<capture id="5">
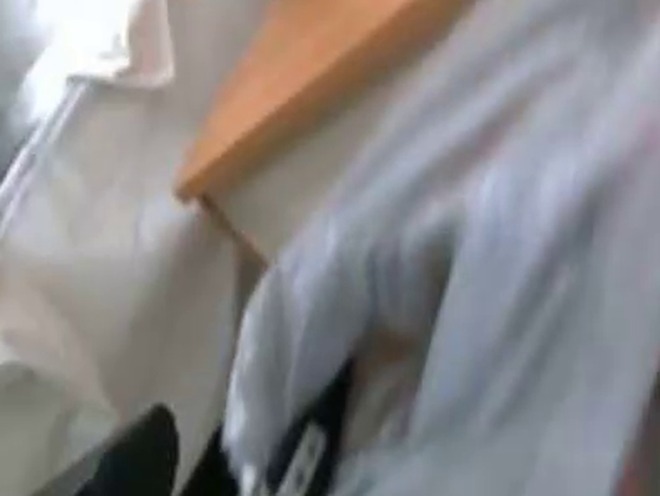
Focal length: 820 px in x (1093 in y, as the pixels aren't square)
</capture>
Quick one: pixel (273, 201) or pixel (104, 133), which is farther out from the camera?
Pixel (104, 133).
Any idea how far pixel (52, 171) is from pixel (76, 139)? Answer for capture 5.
About 2.7cm.
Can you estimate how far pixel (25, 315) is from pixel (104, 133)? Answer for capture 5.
About 17.3cm.
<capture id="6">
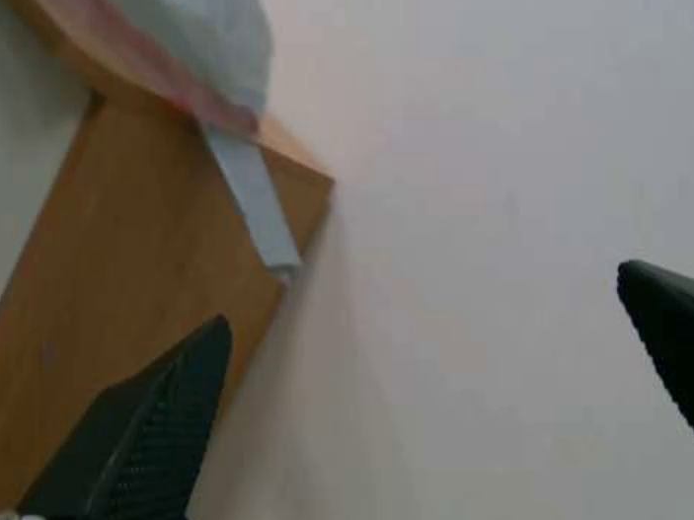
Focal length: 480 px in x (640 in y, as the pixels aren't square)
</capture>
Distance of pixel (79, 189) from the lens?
About 30.1cm.
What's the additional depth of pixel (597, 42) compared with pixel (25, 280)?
About 14.8cm.
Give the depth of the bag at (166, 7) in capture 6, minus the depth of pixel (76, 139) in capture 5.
-36.1cm.
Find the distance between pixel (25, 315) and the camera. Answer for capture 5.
About 53.0cm.
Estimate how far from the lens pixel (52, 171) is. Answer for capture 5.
About 64.7cm.
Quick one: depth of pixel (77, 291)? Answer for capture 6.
About 33.8cm.
